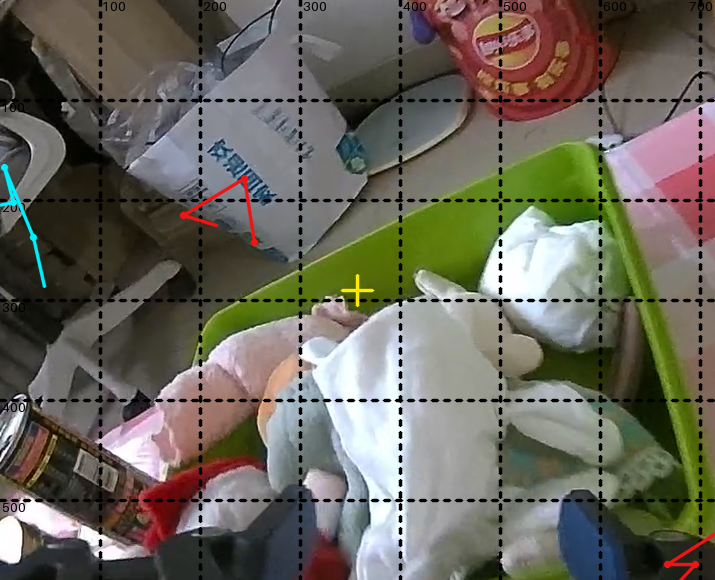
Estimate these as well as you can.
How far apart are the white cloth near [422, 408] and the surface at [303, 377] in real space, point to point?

7.3cm

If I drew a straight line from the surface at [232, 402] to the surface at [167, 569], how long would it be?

25.0cm

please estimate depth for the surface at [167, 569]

8.1cm

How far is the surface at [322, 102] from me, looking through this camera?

110.5cm

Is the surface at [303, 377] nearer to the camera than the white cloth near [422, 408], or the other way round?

The white cloth near [422, 408]

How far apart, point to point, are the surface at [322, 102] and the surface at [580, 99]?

43.2cm

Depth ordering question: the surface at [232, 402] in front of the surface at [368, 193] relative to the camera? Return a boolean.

True

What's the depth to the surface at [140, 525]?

37.3cm

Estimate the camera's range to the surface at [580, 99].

93.4cm

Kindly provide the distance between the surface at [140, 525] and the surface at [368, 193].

84.8cm

